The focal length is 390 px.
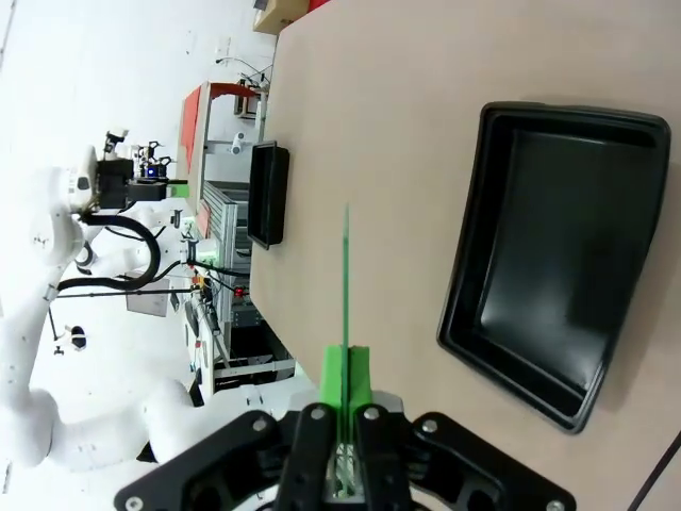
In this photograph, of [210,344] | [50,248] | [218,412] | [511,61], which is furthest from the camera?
[210,344]

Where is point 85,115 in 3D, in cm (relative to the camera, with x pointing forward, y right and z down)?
(242.1, -205.3, -120.6)

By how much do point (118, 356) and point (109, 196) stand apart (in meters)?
2.831

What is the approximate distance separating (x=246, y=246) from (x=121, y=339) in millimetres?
1852

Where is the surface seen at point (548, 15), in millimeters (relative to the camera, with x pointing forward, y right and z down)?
(215, 159, -191)

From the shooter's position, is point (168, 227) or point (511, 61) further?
point (168, 227)

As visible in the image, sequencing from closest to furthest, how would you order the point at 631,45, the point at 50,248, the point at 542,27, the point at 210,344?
the point at 631,45
the point at 542,27
the point at 50,248
the point at 210,344

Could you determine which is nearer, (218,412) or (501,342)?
(501,342)

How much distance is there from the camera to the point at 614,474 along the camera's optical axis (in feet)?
0.593

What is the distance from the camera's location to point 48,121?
227.7 centimetres

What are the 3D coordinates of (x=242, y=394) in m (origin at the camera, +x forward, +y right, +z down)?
(0.766, -0.210, 0.275)

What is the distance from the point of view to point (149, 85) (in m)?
2.606

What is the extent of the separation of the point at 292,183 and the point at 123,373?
10.070 ft

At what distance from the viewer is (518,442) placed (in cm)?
25.7

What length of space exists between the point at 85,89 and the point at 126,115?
439 mm

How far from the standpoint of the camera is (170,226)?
2341 millimetres

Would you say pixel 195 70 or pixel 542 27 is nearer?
pixel 542 27

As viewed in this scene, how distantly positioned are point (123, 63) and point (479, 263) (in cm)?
328.5

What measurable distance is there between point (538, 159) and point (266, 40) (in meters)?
3.353

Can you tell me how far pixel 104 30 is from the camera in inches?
88.49

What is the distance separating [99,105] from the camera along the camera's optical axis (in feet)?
8.064

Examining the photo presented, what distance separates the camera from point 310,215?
566mm

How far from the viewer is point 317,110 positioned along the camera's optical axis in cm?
54.1
